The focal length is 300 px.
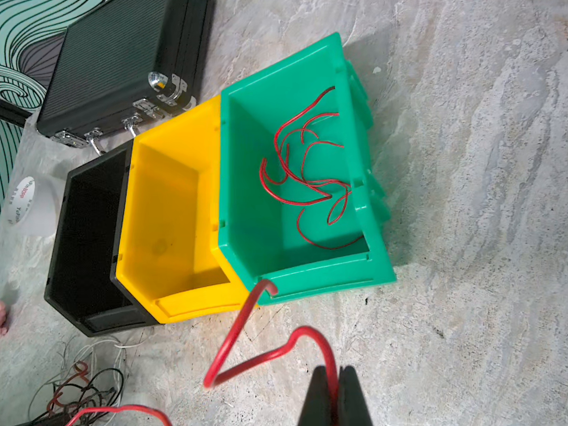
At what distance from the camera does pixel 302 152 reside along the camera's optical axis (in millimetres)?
314

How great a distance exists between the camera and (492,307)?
0.629 ft

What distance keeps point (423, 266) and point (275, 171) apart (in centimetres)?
16.8

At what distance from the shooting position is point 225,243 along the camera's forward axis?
23.6 centimetres

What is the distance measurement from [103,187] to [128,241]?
0.505ft

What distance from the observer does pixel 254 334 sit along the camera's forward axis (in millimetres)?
298

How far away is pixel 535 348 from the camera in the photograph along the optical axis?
17.3 cm

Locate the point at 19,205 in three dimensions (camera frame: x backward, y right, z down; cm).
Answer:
(-56.6, -41.7, -1.3)

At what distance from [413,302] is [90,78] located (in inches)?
20.82

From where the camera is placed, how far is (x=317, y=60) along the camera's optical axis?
24.3cm

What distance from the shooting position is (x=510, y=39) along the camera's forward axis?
226 millimetres

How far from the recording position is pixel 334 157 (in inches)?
11.44

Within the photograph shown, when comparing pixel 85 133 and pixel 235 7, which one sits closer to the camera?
pixel 235 7

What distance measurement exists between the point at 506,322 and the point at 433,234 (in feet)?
0.245

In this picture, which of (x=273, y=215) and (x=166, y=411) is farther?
(x=166, y=411)

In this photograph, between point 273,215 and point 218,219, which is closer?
point 218,219

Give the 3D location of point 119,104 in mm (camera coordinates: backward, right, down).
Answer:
(-446, -214, -136)

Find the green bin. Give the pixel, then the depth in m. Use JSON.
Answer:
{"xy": [310, 276], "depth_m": 0.232}
